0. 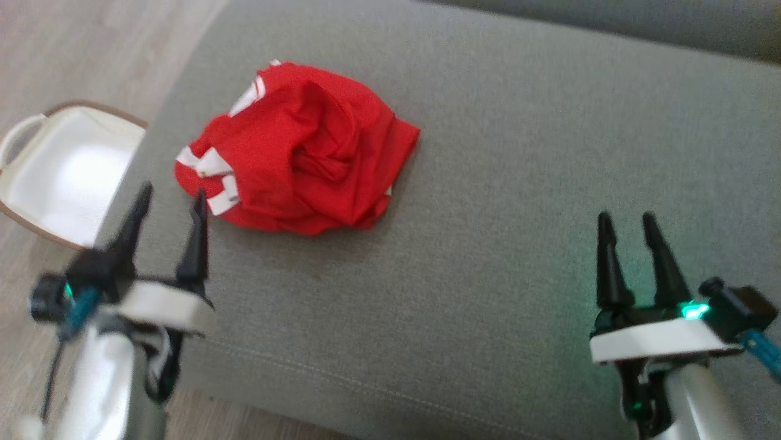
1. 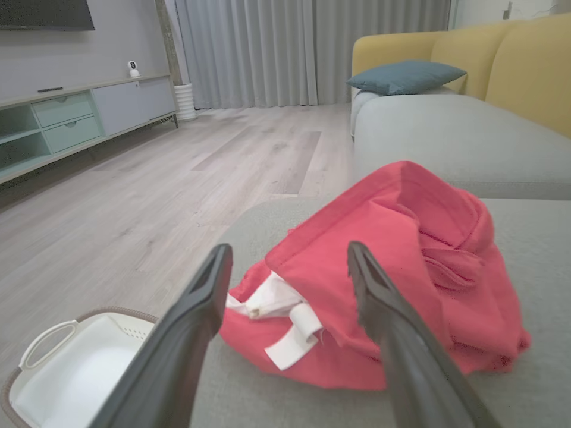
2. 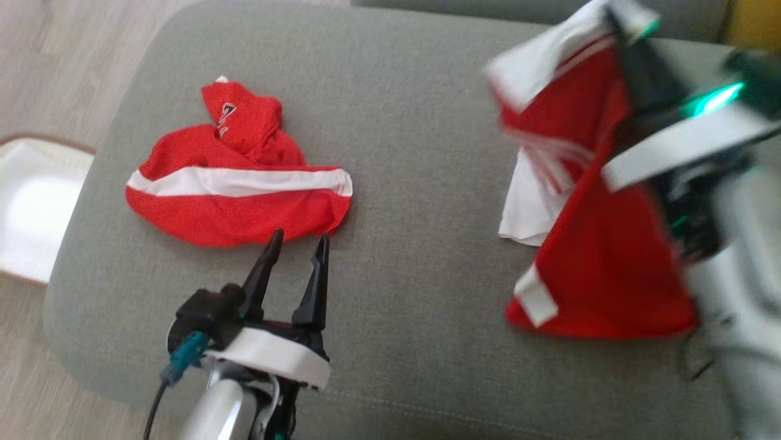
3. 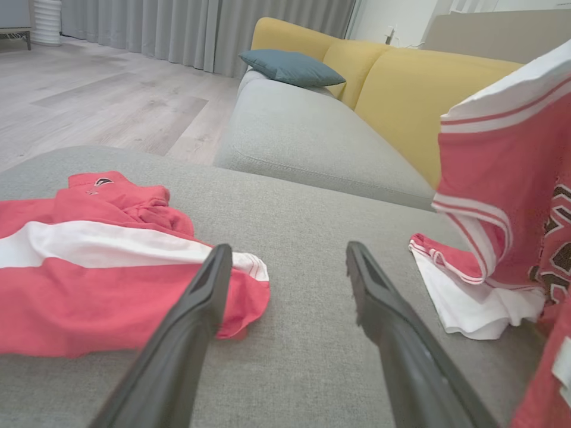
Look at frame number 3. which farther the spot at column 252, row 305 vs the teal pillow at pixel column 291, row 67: The teal pillow at pixel column 291, row 67.
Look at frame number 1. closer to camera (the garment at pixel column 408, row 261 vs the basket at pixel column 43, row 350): The garment.
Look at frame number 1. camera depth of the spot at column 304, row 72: 3478 millimetres.
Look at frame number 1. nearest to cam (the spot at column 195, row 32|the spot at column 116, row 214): The spot at column 116, row 214.
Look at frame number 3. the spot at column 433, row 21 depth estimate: 1597 millimetres.
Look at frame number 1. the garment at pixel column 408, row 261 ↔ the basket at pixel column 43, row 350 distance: 698 millimetres.
